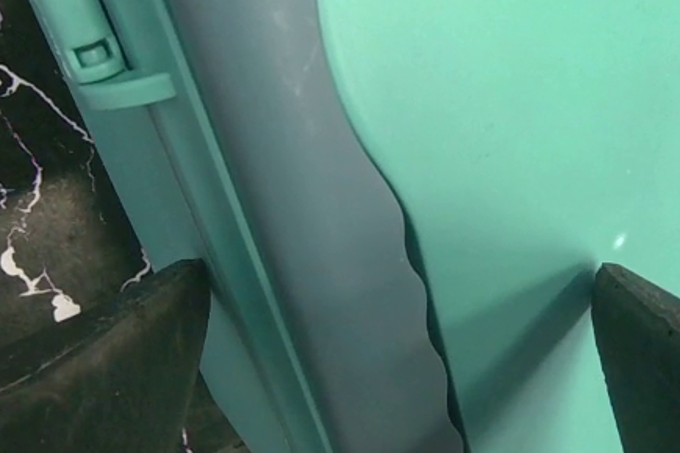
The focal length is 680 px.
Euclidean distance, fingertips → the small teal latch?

73 mm

